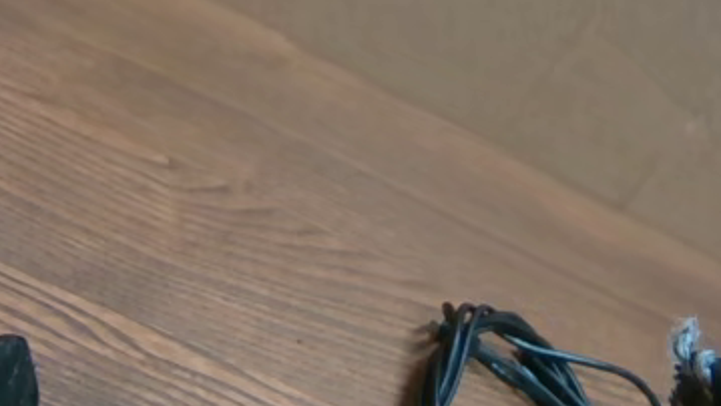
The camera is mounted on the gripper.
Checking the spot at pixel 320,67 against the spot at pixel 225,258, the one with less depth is the spot at pixel 225,258.
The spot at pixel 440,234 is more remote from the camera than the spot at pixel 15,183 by 15.0 centimeters.
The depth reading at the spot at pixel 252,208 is 39.3 centimeters.
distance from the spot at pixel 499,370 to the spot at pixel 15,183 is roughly 27.6 centimeters
